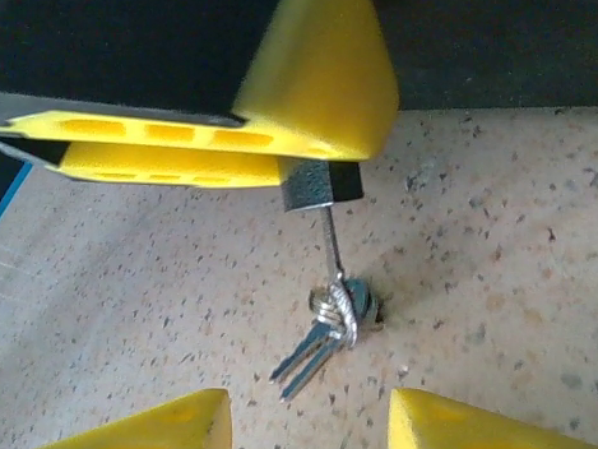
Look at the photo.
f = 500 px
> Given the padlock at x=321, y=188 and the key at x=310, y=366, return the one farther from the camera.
key
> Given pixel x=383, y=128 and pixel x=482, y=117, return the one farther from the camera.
pixel x=482, y=117
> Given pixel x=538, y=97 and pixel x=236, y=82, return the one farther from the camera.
pixel x=538, y=97
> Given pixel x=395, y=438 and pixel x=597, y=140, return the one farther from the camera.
pixel x=597, y=140
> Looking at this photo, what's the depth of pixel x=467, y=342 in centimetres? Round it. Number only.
11
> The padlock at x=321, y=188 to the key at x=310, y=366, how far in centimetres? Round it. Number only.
6
